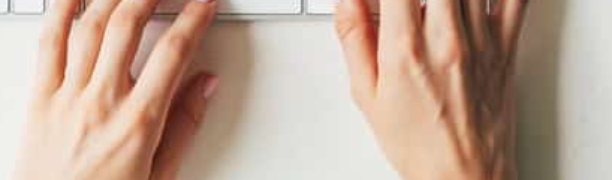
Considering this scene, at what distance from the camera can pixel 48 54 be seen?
2.26 ft

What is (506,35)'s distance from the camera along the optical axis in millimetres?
719

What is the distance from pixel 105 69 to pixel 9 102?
0.08 m

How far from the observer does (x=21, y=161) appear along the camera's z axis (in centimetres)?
69

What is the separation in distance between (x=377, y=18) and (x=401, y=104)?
0.06 metres

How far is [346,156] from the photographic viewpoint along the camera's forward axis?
714 mm

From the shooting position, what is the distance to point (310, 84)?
28.2 inches

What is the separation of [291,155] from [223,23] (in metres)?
0.10

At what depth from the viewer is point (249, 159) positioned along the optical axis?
0.71 m

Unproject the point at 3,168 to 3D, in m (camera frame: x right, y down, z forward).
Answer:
(-0.21, 0.05, 0.71)

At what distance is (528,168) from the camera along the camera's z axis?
2.38ft

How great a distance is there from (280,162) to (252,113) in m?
0.04

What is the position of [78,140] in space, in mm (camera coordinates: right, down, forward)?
(-150, 33, 684)

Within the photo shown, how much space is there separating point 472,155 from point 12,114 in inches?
12.3

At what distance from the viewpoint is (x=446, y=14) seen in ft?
2.28

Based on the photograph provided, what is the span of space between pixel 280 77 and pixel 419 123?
0.33 ft

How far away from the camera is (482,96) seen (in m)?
0.71

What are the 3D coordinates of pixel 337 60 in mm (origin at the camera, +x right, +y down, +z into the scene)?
(21, -20, 716)
